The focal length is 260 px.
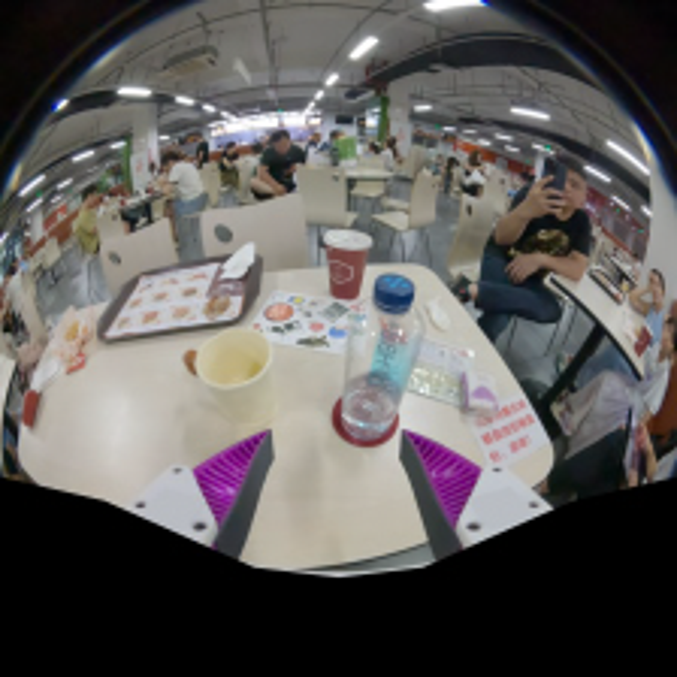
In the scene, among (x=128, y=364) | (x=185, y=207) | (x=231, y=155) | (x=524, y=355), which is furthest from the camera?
(x=231, y=155)

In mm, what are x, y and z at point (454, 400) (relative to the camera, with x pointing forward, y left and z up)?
(362, -172, -95)

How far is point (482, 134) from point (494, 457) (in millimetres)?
7434

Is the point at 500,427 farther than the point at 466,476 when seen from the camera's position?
Yes

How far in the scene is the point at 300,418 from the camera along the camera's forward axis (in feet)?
1.105

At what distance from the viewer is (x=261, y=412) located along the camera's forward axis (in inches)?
11.89

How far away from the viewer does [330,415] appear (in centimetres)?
34.4

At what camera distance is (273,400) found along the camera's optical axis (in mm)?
319

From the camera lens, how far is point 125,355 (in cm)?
39.2

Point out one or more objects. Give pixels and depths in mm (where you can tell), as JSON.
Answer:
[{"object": "clear water bottle", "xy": [379, 361]}, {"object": "red paper cup", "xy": [349, 264], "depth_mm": 474}, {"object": "tray", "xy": [176, 294], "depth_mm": 527}, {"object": "seated person", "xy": [539, 243], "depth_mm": 780}, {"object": "yellow cup", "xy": [234, 364], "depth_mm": 331}, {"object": "white round bench", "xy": [303, 500], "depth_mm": 256}]

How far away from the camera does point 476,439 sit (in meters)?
0.313

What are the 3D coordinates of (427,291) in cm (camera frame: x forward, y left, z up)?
(58.0, -20.1, 10.5)

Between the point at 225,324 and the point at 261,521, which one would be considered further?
the point at 225,324

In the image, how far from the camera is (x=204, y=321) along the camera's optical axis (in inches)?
18.15

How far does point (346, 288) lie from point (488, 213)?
1.302 m

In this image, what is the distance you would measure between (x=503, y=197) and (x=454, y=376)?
3535mm

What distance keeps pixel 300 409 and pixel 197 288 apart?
0.397 meters

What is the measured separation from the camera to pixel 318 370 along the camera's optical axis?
40.0 centimetres
